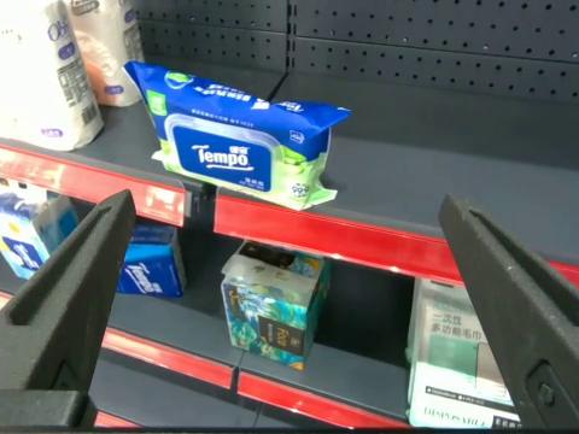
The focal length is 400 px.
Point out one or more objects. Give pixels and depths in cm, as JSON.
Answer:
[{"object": "blue packet", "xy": [146, 258], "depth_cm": 77.9}, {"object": "green box", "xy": [274, 301], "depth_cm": 60.0}]

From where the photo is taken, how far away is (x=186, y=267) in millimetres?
886

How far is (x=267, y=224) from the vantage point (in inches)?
16.49

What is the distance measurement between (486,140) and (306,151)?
0.837 ft

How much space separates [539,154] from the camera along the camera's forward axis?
46.3cm

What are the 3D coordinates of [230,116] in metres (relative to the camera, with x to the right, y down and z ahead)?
(-0.054, -0.091, 0.359)

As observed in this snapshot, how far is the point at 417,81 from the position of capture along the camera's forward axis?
1.919ft

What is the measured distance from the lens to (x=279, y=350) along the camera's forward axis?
696 mm

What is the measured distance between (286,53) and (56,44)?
0.336m

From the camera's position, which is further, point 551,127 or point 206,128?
point 551,127

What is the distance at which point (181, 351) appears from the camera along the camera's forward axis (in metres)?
0.758

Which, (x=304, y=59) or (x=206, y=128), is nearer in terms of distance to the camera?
(x=206, y=128)

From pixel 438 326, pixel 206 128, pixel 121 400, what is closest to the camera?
pixel 206 128

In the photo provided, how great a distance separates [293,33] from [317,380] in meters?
0.571

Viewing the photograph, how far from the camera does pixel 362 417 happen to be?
2.180 feet

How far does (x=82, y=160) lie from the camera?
0.457 m

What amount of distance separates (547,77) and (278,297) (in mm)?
458

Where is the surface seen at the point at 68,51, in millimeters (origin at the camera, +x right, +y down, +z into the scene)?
(-239, -179, 411)
